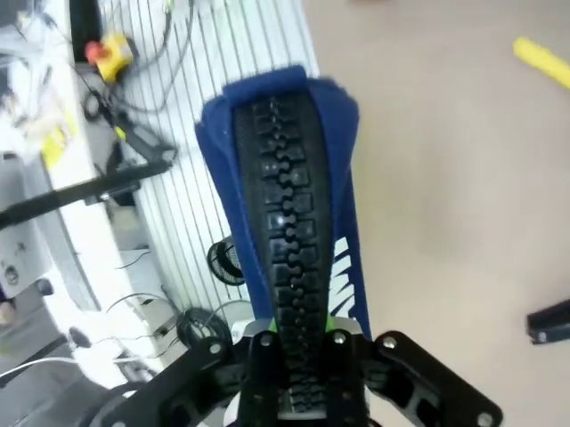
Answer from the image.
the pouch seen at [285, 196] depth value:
9.5 centimetres
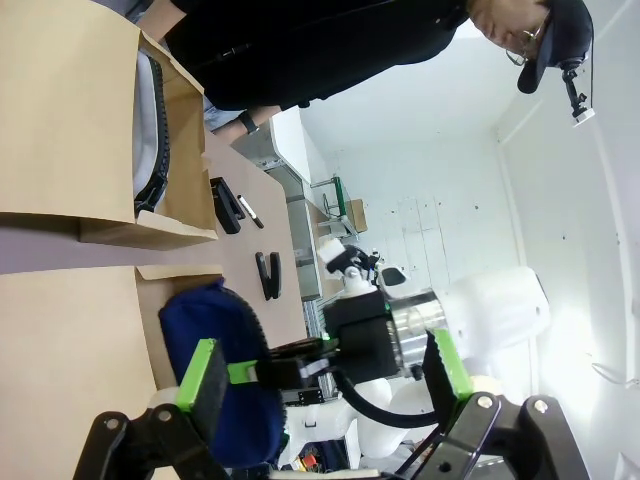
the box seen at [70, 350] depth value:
22.3 centimetres
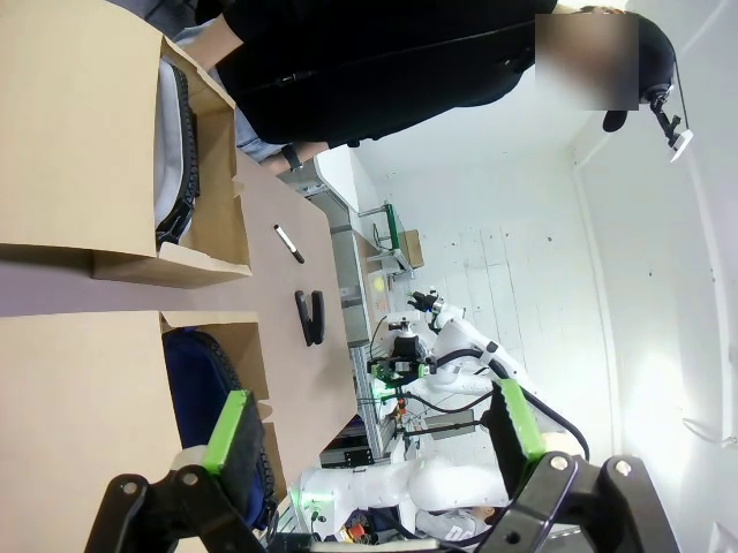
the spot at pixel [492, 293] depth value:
319.6 centimetres
